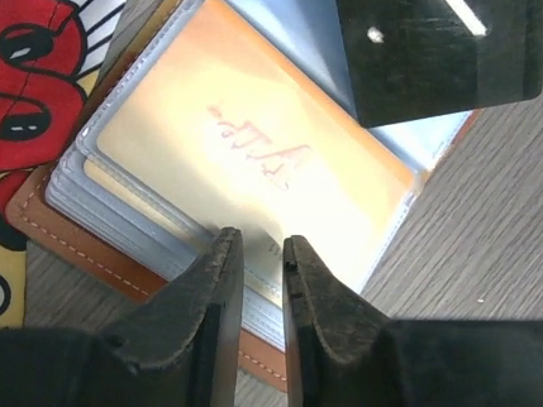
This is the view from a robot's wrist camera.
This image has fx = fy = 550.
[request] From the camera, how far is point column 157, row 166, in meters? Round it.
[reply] 0.14 m.
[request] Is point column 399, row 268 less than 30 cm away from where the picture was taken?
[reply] Yes.
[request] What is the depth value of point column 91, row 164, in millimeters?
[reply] 134 mm.
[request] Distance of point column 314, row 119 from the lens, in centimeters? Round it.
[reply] 16 cm.
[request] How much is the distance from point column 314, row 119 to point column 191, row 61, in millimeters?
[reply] 40 mm.
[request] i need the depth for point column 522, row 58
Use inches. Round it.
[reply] 6 in.
